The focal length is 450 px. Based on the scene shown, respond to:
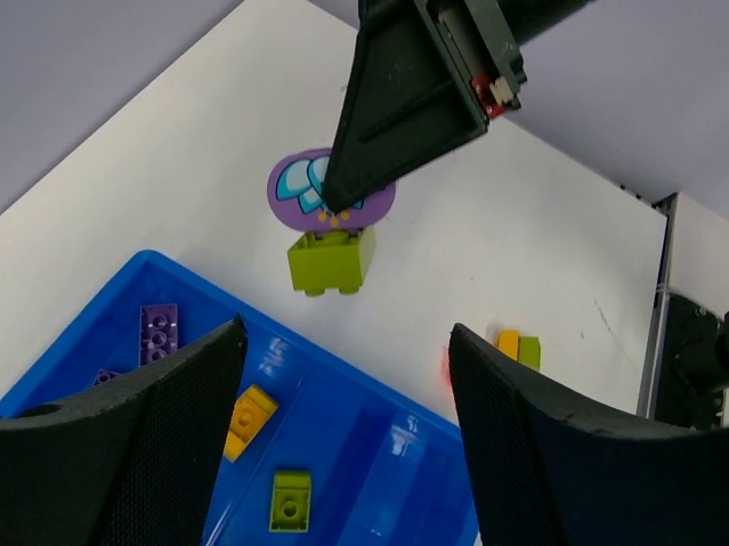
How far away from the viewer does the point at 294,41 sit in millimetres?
618

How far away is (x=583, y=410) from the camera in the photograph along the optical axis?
78 millimetres

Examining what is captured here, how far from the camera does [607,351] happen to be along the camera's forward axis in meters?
0.552

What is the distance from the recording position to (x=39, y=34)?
369 mm

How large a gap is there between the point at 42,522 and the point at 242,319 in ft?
1.024

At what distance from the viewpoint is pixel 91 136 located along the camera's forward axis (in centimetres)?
48.1

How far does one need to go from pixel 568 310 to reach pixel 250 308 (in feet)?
1.317

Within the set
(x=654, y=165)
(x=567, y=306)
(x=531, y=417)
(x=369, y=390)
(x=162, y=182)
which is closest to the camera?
(x=531, y=417)

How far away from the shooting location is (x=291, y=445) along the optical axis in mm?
409

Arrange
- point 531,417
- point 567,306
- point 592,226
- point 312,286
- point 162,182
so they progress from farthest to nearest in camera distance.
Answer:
point 592,226
point 567,306
point 162,182
point 312,286
point 531,417

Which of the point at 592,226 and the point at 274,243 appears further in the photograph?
the point at 592,226

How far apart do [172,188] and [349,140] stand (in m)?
0.348

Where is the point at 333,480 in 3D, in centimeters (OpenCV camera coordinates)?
(-2.8, 19.1, 40.6)

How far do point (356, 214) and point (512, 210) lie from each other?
437 mm

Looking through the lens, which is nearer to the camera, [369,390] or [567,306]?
[369,390]

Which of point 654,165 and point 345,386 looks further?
point 654,165

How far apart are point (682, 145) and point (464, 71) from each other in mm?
623

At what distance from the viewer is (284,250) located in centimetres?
48.9

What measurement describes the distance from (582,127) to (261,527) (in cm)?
67.6

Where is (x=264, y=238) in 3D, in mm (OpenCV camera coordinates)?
(-110, -37, 488)

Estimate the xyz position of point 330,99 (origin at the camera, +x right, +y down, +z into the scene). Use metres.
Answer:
(-0.046, -0.230, 0.593)

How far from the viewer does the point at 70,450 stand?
0.062 m

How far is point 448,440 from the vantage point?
0.384 meters
